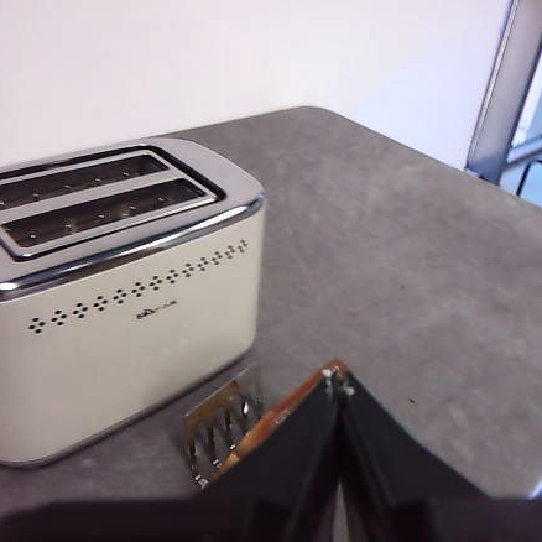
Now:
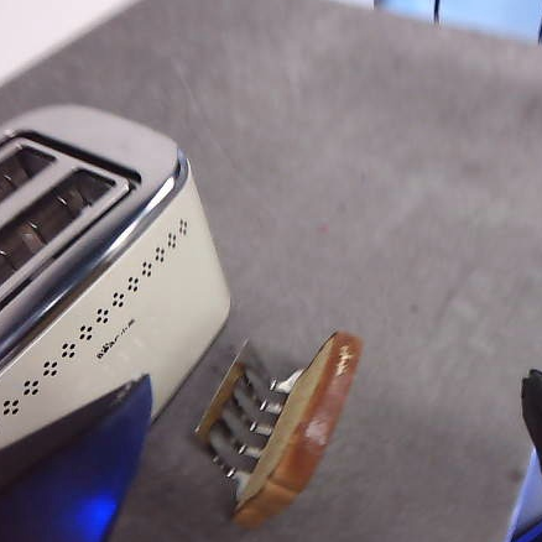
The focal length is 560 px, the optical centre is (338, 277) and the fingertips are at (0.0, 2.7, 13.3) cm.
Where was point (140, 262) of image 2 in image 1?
[200, 255]
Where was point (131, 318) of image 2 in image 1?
[174, 299]
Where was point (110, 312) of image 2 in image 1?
[162, 283]
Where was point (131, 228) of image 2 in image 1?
[202, 225]
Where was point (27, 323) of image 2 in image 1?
[100, 258]
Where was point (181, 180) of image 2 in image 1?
[254, 209]
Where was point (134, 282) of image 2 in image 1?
[189, 269]
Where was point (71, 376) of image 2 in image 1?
[112, 320]
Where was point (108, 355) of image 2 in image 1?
[145, 320]
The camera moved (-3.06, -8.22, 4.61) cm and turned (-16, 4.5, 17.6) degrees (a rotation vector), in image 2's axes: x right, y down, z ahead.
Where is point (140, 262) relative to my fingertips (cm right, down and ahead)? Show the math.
Match in image 1: (200, 255)
Lens distortion: small
With the camera's turn undone = (200, 255) rotated by (16, -4.5, -17.6) degrees = (121, 146)
Disparity in y = 146 − 262 = -116 px
Pixels from centre = 146 − 277 = -131 px
Depth = (focal length × move down − pixels from centre × move ahead) ÷ disparity = (560 × (-8.22) − (-131) × 4.61) ÷ (-116) = (-4603.2 − (-603.91)) ÷ (-116) = -3999.29 ÷ (-116) = 34.5 cm
Right of the camera = (x − centre x) × depth ÷ focal length = (140 − 338) × 34.5 ÷ 560 = -12.2 cm
Down from the camera = (y − centre y) × depth ÷ focal length = (262 − 277) × 34.5 ÷ 560 = -0.9 cm
From the fingertips = (right, down, depth) − fingertips = (-12.2, -0.9, 34.5) − (0.0, 2.7, 13.3) = (-12.2, -3.6, 21.2) cm
Between the fingers? no
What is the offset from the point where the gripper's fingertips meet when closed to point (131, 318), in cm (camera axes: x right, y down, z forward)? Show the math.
Match in image 1: (174, 299)
Lens distortion: small
With the camera's turn undone = (174, 299) rotated by (16, -4.5, -17.6) degrees = (113, 200)
Disparity in y = 200 − 318 = -118 px
Pixels from centre = 200 − 277 = -77 px
Depth = (focal length × move down − pixels from centre × move ahead) ÷ disparity = (560 × (-8.22) − (-77) × 4.61) ÷ (-118) = (-4603.2 − (-354.97)) ÷ (-118) = -4248.23 ÷ (-118) = 36.0 cm
Right of the camera = (x − centre x) × depth ÷ focal length = (131 − 338) × 36.0 ÷ 560 = -13.3 cm
Down from the camera = (y − centre y) × depth ÷ focal length = (318 − 277) × 36.0 ÷ 560 = 2.6 cm
From the fingertips = (right, down, depth) − fingertips = (-13.3, 2.6, 36.0) − (0.0, 2.7, 13.3) = (-13.3, -0.1, 22.7) cm
Between the fingers? no
